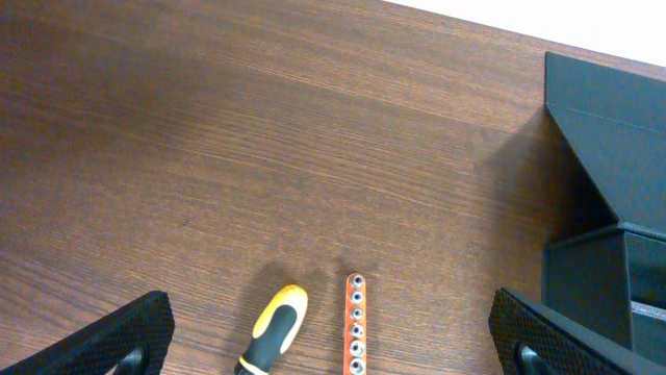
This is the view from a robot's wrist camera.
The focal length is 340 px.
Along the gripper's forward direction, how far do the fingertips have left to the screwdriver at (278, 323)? 0.107 metres
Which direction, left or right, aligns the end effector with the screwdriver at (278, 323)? left
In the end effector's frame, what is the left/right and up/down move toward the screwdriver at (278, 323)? 0.041 metres to the left / 0.125 metres down
